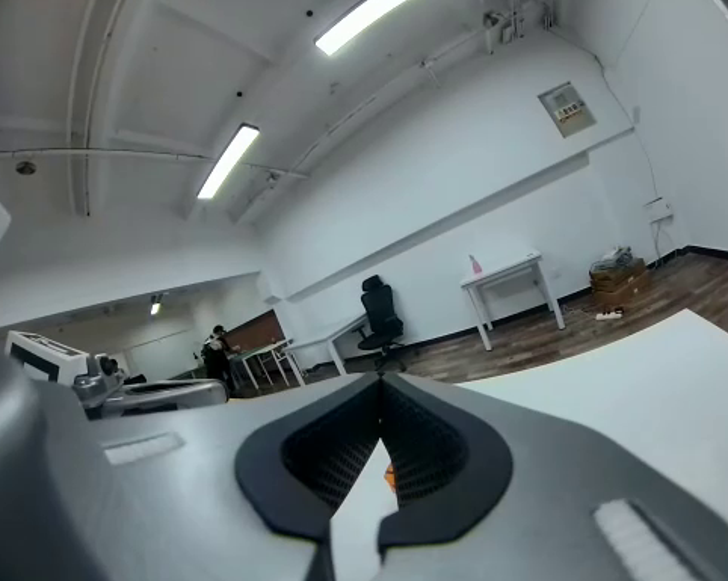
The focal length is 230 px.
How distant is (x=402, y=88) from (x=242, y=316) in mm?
4863

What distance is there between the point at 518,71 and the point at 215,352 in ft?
18.251

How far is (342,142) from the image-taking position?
2.476 meters

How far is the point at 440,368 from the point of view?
2045mm

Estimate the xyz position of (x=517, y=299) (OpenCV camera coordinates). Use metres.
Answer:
(1.542, 0.119, 2.006)

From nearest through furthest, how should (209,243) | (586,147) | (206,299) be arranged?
(586,147) < (209,243) < (206,299)

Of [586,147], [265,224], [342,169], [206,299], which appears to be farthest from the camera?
[206,299]

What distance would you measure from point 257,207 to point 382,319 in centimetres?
253.1

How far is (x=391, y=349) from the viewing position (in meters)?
2.970

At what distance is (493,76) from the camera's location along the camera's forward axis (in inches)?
56.33

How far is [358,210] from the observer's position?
2.616 metres

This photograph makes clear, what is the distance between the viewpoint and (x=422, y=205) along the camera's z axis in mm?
2213

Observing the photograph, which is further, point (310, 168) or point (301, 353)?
point (301, 353)

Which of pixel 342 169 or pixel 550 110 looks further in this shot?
pixel 342 169

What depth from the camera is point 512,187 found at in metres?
1.743

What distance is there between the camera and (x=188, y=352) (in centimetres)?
533.3

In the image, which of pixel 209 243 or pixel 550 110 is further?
pixel 209 243

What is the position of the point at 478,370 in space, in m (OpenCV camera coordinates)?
(0.923, 0.679, 1.701)

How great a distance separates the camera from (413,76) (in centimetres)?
167.0

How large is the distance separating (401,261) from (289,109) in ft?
6.732

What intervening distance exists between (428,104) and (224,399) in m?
2.729

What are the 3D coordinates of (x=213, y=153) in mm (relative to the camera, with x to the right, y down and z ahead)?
(-1720, -1478, 2057)

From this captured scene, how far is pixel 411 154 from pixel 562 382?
7.913 ft
